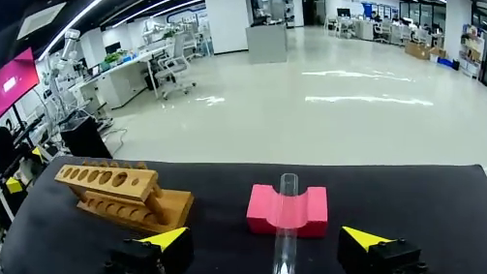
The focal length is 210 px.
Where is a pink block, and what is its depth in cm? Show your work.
Position in the image: (304, 211)
Edges: (248, 209), (326, 212)
Apparent size = √((326 − 248)² + (212 − 209)²) = 78 px
Physical size ≈ 7.7 cm
Depth = focal length × physical size / apparent size = 210 × 7.7 / 78 = 20.7 cm
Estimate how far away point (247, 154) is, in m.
1.581
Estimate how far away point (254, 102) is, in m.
2.266
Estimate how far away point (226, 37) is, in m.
4.155
